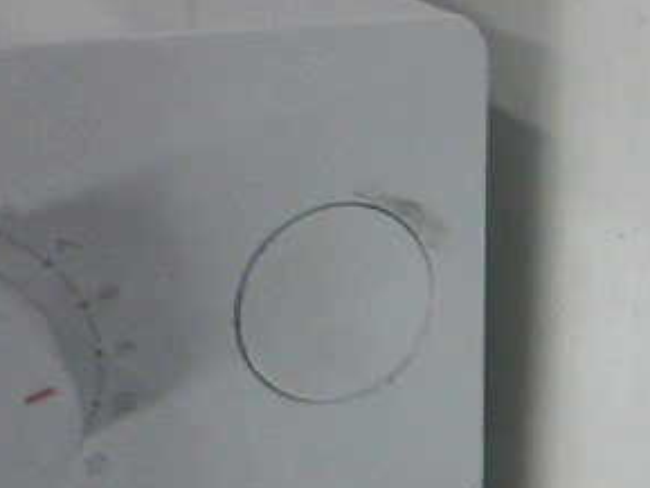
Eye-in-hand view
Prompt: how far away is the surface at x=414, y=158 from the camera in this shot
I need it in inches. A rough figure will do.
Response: Approximately 7 inches

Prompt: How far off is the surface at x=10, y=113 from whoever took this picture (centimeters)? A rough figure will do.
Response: Approximately 16 centimeters

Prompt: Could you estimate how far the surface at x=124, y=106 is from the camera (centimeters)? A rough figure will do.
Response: Approximately 16 centimeters

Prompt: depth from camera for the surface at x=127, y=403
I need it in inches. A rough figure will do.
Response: Approximately 7 inches

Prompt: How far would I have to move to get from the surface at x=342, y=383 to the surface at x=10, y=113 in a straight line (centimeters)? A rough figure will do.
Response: Approximately 7 centimeters

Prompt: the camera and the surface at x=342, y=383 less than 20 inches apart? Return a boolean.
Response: True

